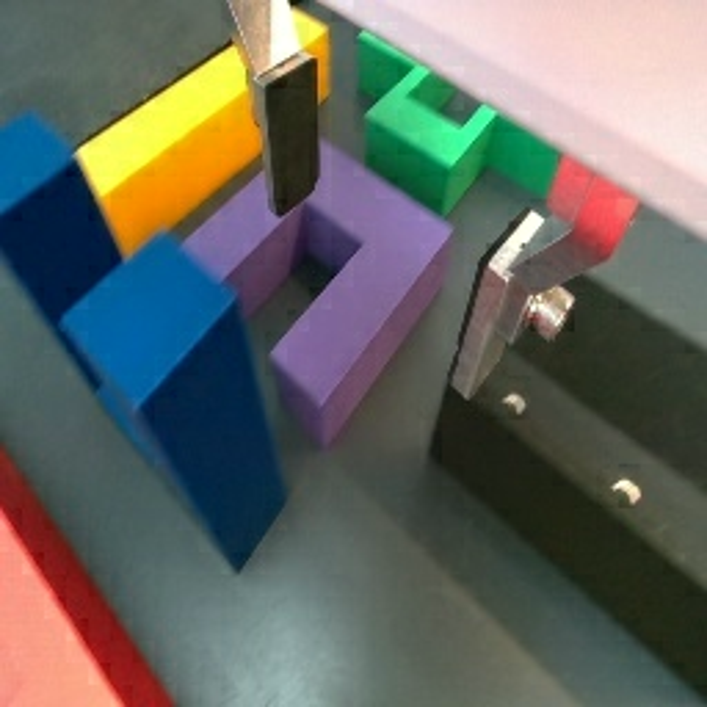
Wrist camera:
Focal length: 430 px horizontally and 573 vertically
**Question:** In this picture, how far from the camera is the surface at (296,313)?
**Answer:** about 23.1 cm

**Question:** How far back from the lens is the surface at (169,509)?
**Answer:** about 18.5 cm

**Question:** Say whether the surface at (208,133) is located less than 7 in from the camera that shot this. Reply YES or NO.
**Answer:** NO

